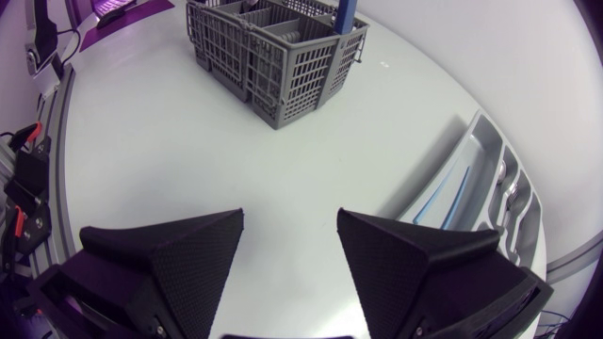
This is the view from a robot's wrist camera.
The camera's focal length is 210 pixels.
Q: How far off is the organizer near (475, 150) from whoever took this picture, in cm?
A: about 31.3 centimetres
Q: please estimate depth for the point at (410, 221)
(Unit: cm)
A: about 18.2 centimetres
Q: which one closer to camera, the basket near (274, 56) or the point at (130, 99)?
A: the basket near (274, 56)
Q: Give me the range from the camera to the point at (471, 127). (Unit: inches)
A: about 10.2 inches
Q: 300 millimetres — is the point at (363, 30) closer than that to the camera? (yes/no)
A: yes
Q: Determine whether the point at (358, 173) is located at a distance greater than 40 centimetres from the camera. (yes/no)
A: no
